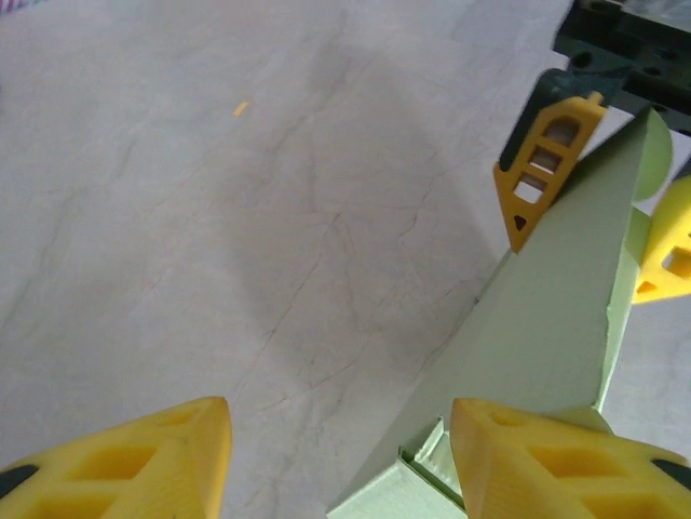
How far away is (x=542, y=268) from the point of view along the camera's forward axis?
0.130 metres

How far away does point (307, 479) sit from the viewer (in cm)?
20.2

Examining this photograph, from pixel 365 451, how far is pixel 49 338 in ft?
0.605

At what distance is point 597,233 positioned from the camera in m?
0.115

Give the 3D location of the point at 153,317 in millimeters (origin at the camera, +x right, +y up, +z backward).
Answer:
(-108, -33, -246)

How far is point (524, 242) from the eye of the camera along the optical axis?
0.563 feet

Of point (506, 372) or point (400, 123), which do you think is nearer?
point (506, 372)

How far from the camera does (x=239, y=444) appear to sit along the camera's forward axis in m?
0.209

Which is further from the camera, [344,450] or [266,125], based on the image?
[266,125]

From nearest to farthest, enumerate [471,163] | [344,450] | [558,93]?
[558,93] → [344,450] → [471,163]

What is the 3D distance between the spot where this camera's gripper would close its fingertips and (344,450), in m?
0.131

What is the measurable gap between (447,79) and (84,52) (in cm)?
34.4

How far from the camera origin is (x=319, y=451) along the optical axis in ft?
0.686

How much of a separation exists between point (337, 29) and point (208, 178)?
0.797 feet

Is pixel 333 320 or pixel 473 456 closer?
pixel 473 456

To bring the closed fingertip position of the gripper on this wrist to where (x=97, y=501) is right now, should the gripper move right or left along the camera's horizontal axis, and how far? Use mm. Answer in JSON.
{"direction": "left", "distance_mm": 34}

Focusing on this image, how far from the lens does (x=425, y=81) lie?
1.293 ft

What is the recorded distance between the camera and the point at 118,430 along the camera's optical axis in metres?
0.074

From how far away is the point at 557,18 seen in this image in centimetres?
47.9

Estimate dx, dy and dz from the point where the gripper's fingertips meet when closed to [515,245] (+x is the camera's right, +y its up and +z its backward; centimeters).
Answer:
(7.2, 4.1, -8.1)

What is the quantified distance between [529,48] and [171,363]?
0.454m

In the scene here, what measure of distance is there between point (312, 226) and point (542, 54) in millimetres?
329

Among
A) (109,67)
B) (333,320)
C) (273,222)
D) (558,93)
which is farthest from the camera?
(109,67)

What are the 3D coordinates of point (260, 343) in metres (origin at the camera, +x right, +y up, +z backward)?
(-0.044, -0.047, -0.240)

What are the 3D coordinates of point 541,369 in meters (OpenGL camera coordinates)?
(0.044, -0.024, -0.092)

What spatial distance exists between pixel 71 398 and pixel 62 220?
12.8 cm

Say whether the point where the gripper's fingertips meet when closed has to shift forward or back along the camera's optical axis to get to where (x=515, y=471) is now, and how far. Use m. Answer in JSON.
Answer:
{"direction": "back", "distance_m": 0.029}
